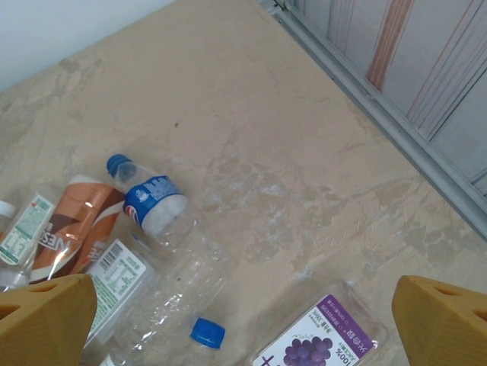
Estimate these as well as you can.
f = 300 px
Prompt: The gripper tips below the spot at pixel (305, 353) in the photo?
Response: no

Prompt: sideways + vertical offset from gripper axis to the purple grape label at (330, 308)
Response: right 77mm and down 147mm

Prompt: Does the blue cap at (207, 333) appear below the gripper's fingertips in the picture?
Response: yes

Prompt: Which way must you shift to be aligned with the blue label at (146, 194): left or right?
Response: left

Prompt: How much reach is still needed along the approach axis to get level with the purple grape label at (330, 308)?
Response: about 118mm

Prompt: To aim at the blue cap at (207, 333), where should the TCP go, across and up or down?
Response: left 34mm and down 176mm

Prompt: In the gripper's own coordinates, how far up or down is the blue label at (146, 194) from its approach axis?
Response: down 92mm

